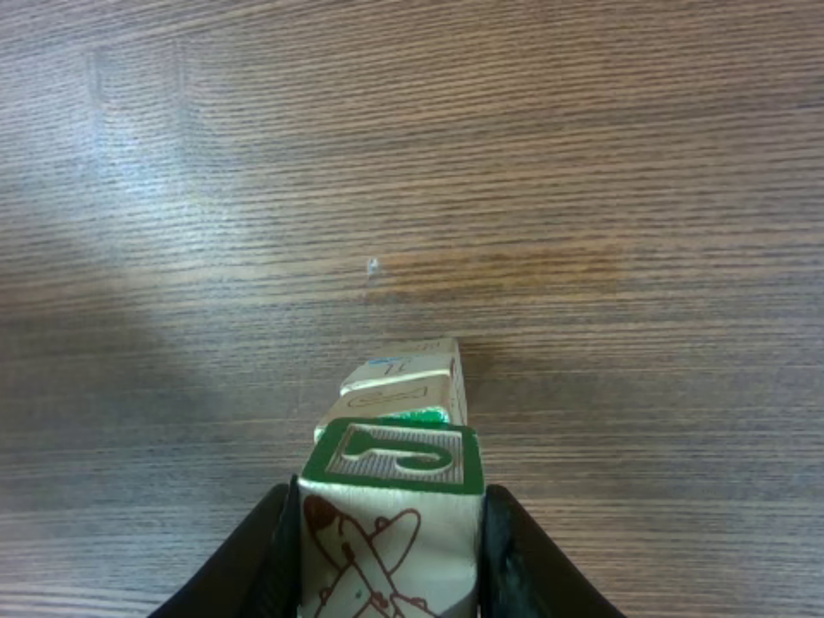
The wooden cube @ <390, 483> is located 0.009 meters from the end effector's fingertips.
